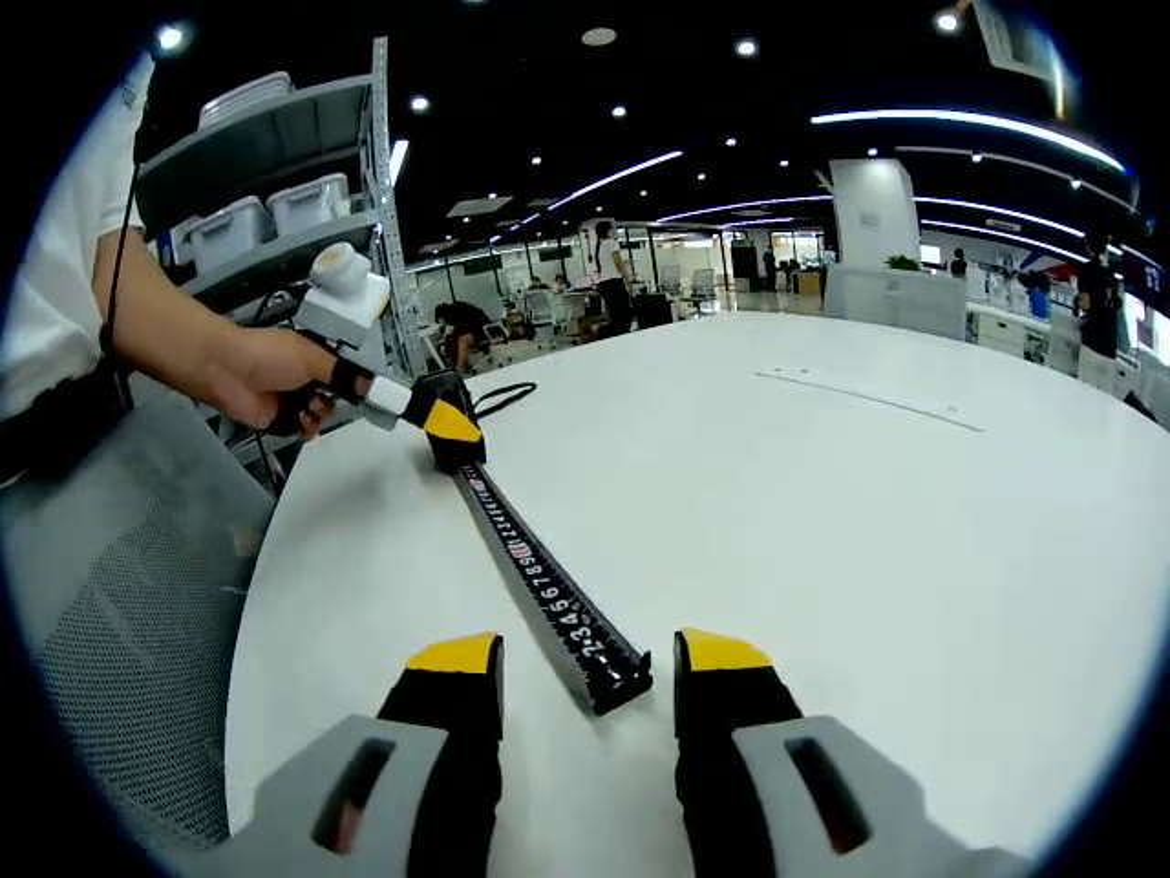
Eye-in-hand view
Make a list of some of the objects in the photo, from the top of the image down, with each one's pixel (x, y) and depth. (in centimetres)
white office chair: [668, 275], 522.4 cm
white office chair: [702, 289], 500.7 cm
white office chair: [547, 321], 501.5 cm

